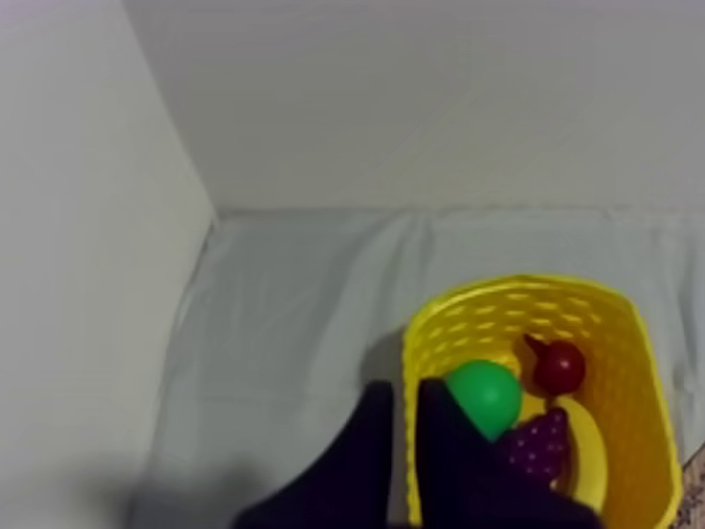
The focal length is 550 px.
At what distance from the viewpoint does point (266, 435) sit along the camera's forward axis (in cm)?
49.8

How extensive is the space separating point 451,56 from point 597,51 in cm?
14.0

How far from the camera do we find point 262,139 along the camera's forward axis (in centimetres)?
58.5

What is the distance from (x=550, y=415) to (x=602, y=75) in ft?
1.059

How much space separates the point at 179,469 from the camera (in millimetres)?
488

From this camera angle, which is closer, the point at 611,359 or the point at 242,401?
the point at 611,359

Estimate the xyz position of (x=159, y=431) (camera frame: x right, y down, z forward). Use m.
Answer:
(-0.199, 0.169, 0.515)

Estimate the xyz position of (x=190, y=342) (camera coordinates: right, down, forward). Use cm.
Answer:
(-17.6, 8.4, 57.1)

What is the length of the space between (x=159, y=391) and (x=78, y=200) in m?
0.227

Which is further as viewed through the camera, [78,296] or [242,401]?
[242,401]

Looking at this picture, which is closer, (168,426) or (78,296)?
(78,296)

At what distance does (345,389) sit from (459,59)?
13.05 inches

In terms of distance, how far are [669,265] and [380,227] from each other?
0.335 metres

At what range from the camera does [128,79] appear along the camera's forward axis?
1.551 feet

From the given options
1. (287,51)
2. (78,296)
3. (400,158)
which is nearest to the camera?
(78,296)

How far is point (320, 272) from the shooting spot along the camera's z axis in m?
0.601

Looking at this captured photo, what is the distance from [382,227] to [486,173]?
0.133 m

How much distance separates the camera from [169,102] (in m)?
0.548

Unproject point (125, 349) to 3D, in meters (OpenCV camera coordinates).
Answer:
(-0.218, 0.081, 0.486)

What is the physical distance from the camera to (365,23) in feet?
1.517

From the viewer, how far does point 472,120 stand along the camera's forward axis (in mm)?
533

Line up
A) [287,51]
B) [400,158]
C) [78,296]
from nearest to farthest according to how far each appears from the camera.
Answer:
1. [78,296]
2. [287,51]
3. [400,158]

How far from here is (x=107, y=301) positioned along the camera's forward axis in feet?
1.512
